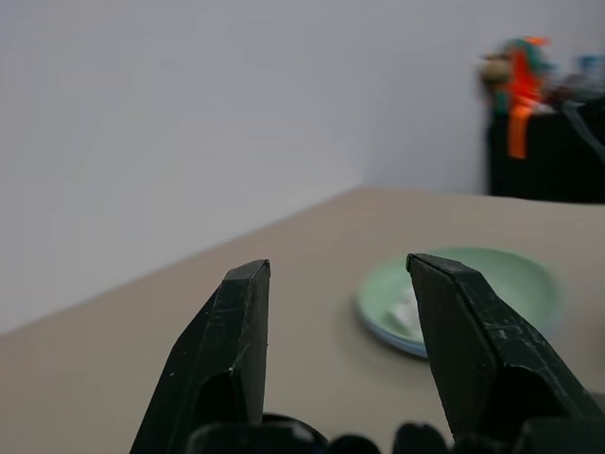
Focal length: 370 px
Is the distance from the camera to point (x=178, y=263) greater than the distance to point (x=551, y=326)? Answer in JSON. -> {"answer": true}
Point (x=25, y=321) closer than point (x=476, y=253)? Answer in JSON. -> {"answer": false}
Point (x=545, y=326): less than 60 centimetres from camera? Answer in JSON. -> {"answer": true}
